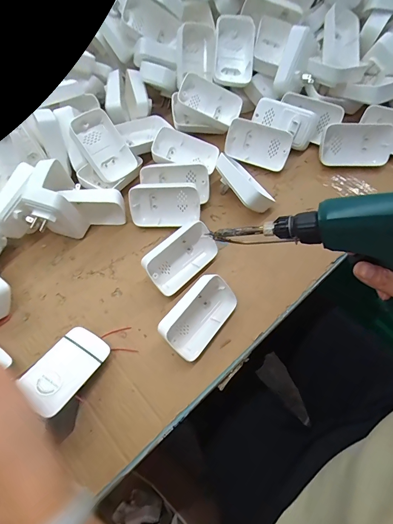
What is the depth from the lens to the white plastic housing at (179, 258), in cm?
42.0
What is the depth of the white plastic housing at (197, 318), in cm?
38.7
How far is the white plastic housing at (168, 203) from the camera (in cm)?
45.5
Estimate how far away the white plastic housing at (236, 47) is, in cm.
49.6
